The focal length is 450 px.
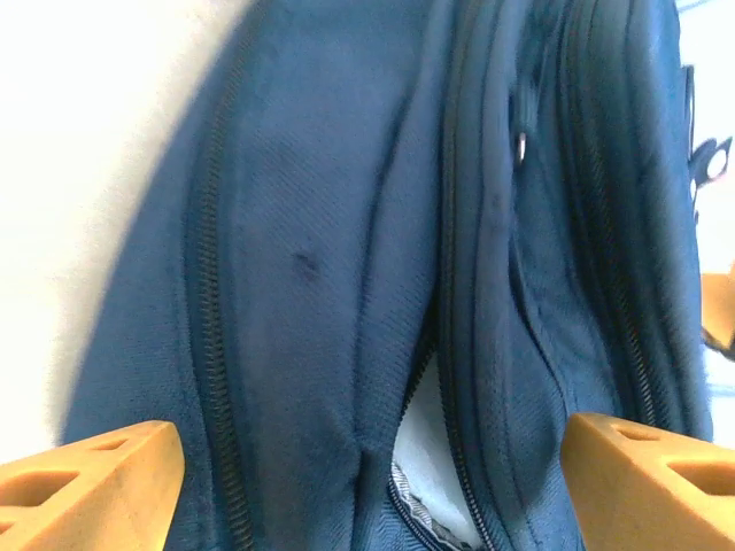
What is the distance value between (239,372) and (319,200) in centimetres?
4.4

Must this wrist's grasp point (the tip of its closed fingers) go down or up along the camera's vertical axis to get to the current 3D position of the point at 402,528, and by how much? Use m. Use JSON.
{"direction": "down", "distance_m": 0.026}

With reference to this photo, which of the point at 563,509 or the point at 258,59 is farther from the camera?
the point at 258,59

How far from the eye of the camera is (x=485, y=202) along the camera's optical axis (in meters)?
0.102

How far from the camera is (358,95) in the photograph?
12.6 cm

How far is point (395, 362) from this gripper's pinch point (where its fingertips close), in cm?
1.7

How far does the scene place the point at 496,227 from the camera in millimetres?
100

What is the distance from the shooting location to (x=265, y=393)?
0.096 meters

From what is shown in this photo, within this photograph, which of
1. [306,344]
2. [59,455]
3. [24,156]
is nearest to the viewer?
[59,455]

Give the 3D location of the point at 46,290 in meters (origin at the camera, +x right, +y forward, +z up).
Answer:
(-0.092, 0.128, -0.005)

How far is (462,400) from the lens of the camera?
0.099 metres

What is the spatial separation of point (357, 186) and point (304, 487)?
7.0 cm

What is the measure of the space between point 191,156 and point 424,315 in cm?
7.4

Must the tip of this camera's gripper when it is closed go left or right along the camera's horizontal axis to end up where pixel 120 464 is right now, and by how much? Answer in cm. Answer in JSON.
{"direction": "left", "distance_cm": 4.1}

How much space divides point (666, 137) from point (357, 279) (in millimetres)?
76

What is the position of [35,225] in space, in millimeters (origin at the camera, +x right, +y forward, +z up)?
(-94, 127, 13)

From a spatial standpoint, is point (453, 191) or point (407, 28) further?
point (407, 28)

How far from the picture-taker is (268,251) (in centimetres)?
10.5

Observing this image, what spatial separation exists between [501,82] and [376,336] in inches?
2.76

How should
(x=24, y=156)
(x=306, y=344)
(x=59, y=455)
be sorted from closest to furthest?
(x=59, y=455)
(x=306, y=344)
(x=24, y=156)

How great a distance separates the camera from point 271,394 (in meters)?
0.096

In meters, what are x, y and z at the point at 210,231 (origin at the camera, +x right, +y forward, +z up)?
(-0.037, 0.107, 0.010)

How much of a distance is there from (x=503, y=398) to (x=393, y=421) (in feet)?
0.079

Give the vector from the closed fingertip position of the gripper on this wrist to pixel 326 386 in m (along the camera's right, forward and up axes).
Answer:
(-0.009, 0.002, 0.010)

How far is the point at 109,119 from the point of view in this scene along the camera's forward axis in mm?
140

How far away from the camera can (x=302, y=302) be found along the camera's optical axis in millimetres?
101
